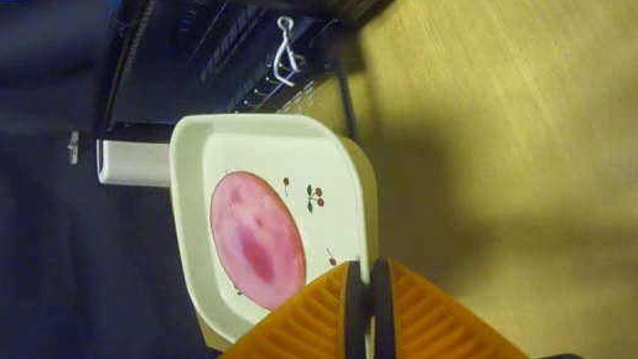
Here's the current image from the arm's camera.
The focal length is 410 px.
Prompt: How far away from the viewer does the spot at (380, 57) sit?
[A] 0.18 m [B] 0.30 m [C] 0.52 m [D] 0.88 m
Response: B

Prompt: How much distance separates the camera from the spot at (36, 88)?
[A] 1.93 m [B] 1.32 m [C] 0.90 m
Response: C

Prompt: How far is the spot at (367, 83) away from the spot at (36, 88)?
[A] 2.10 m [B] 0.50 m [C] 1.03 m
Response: C

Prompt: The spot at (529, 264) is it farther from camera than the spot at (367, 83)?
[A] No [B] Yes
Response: A

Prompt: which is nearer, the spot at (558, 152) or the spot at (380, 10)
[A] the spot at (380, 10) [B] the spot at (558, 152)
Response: B

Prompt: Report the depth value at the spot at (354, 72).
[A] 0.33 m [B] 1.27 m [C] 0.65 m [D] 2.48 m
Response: A

